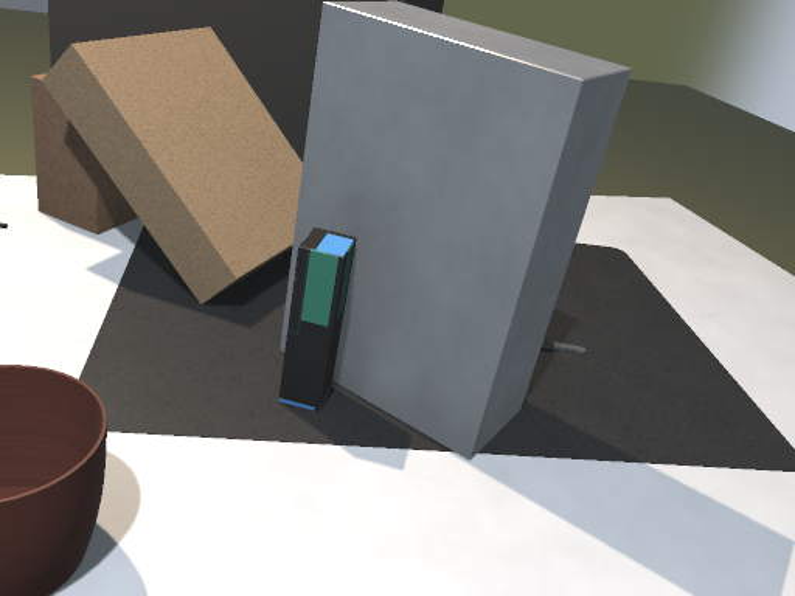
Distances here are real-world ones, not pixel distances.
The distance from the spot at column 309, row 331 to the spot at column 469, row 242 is 4.7in.
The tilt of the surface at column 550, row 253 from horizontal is 90°.
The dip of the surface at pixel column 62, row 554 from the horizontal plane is 81°.
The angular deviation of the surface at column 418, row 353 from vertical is 0°.
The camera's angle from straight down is 62°.
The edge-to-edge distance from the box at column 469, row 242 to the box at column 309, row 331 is 0.2in.
